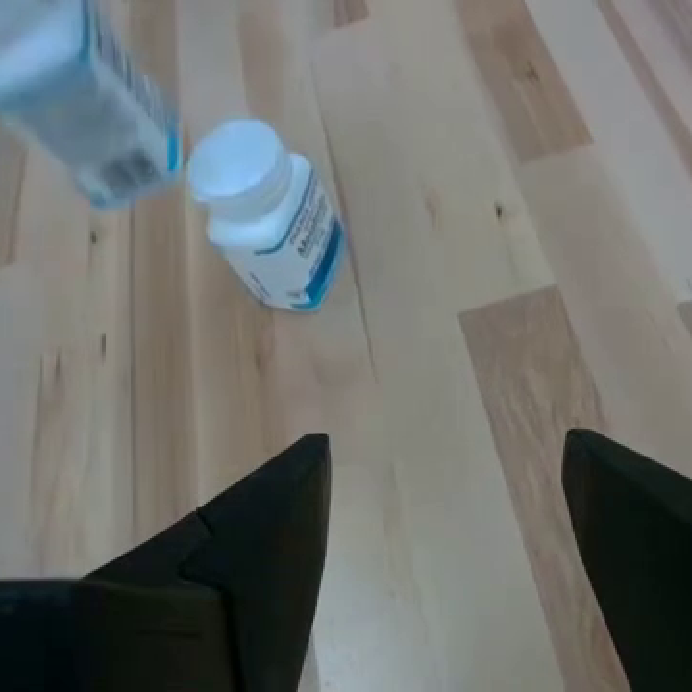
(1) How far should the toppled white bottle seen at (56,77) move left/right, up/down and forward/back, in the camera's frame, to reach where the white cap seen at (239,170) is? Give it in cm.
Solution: Right: 4.0 cm, down: 1.0 cm, forward: 5.9 cm
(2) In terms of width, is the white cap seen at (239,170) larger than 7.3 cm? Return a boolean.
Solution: False
